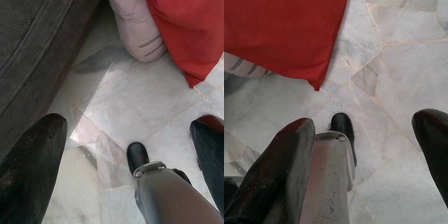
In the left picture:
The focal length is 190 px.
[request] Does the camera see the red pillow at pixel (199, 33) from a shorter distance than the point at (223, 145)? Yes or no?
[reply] no
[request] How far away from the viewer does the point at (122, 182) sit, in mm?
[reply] 649mm
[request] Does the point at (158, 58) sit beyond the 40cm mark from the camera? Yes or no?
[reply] yes
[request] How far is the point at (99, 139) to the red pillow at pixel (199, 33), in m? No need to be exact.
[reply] 0.44m
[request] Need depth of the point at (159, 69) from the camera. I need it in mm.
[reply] 646mm
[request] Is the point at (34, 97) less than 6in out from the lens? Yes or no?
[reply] no
